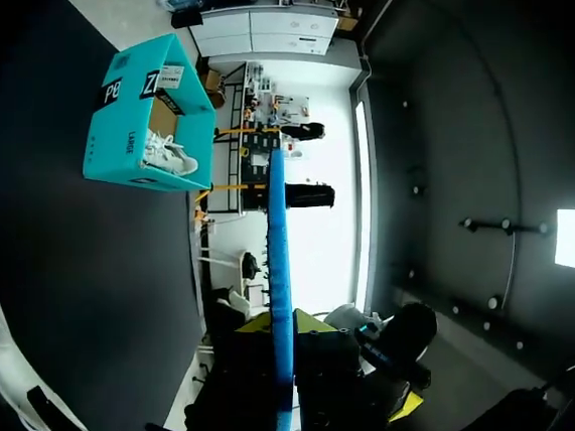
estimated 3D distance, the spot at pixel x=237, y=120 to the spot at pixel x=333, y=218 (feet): 7.3
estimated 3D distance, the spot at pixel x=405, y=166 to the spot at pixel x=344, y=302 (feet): 8.2
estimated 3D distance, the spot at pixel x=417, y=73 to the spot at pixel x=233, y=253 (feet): 13.4
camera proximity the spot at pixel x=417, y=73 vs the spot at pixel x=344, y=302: spot at pixel x=417, y=73
